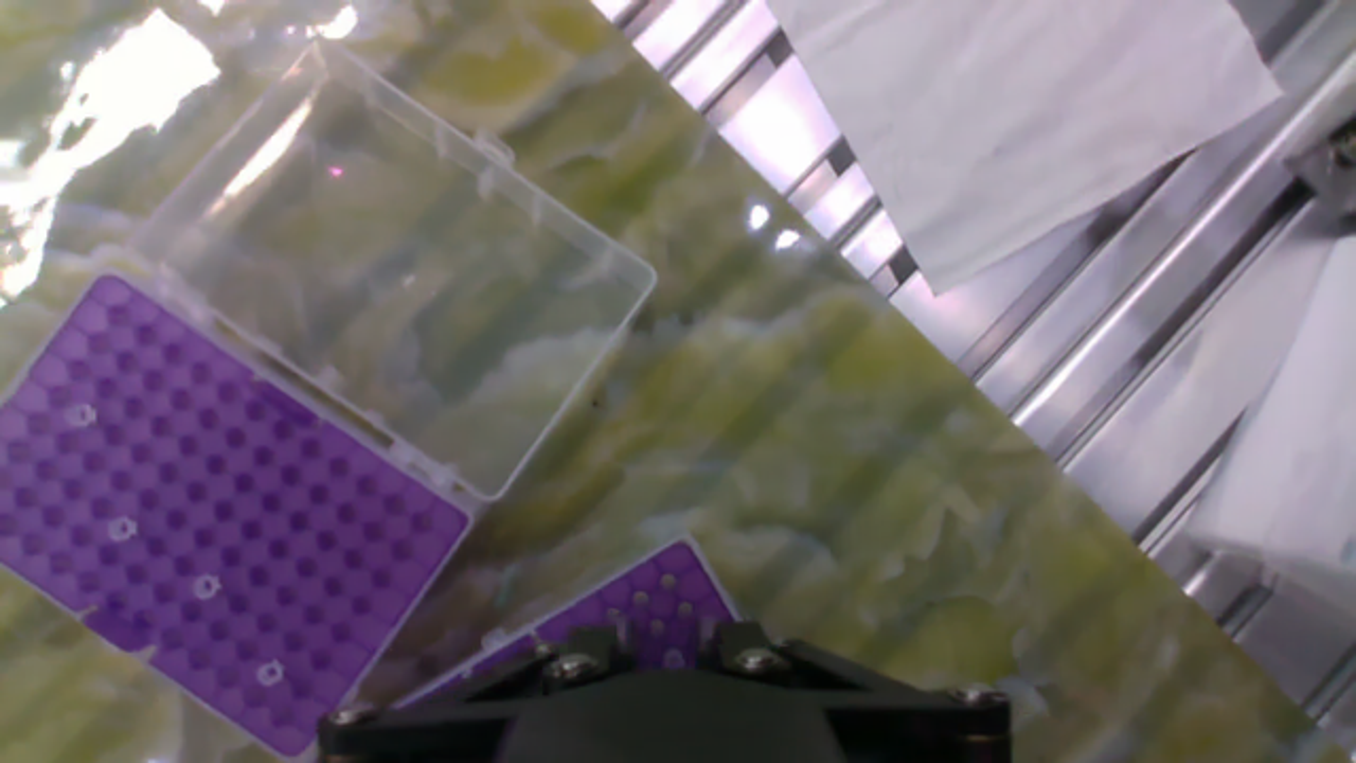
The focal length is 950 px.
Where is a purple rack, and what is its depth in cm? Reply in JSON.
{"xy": [215, 526], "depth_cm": 25.7}
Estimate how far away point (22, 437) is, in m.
0.256
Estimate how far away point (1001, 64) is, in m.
0.318
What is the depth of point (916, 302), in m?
0.315
